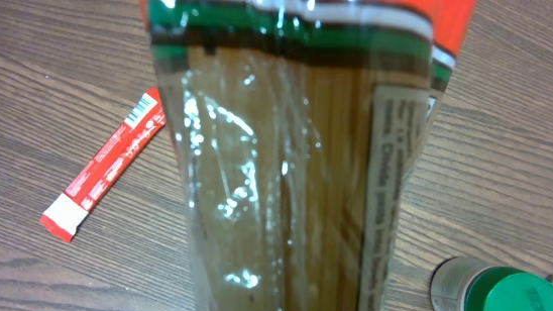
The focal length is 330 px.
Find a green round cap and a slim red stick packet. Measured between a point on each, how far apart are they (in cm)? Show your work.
Green round cap: at (516, 307), depth ~ 23.3 cm
Slim red stick packet: at (72, 207), depth ~ 28.8 cm
Gap in the image plane ~ 36.4 cm
Depth gap = 28.8 - 23.3 = 5.5 cm
Straight-line distance = sqrt(gap in the image plane**2 + depth gap**2) = sqrt(36.4**2 + 5.5**2) = 36.8 cm
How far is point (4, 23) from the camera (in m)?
0.307
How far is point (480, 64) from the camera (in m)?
0.339
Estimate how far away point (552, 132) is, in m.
0.337
